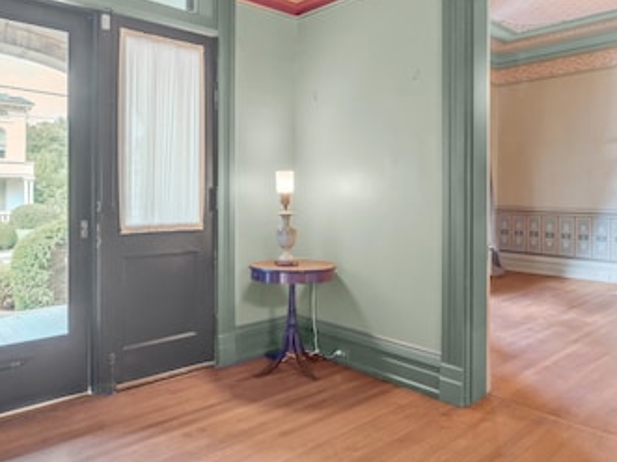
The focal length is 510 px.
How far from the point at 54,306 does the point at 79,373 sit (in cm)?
45

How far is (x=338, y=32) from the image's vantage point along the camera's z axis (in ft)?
12.2

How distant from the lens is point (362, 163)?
11.9 feet

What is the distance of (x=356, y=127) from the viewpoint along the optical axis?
3.64m

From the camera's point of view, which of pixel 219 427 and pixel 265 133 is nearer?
pixel 219 427

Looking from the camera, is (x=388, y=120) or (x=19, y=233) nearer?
(x=19, y=233)

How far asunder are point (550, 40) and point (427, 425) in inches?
255

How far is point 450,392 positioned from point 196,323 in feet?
5.72

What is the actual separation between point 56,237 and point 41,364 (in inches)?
29.5

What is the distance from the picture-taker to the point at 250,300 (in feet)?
12.9

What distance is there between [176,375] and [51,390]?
0.78m

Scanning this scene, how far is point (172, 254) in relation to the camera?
3481 millimetres

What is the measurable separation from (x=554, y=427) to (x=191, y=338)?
90.8 inches

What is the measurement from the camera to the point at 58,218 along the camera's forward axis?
10.0ft

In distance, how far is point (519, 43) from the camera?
7551 mm

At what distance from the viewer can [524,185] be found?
7.96m

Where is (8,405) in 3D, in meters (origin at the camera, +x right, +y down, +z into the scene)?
(-1.71, 0.98, 2.91)

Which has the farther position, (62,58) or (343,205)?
(343,205)

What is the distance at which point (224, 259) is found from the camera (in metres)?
3.73

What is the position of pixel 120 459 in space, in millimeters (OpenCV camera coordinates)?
(-898, 1071, 2463)

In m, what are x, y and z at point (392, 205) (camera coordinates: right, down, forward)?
(0.56, -0.18, 3.48)
